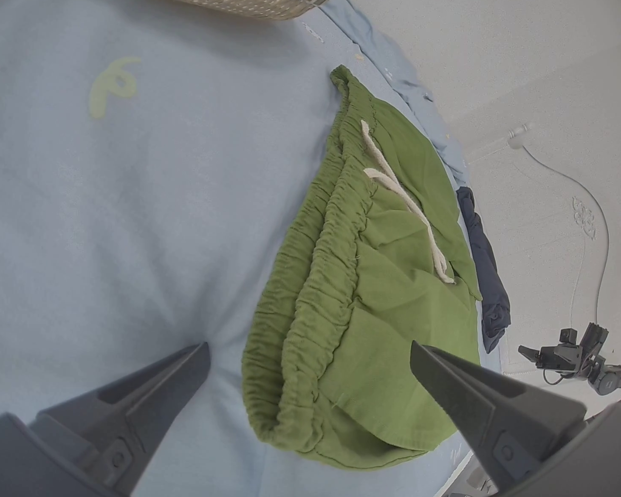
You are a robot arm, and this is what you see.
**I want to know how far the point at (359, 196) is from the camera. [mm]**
approx. 143mm

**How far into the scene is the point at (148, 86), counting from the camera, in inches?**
approx. 3in

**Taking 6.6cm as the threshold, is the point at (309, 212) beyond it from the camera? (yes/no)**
yes

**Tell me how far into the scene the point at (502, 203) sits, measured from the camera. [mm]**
approx. 943mm

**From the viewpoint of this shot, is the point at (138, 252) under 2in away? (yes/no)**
no

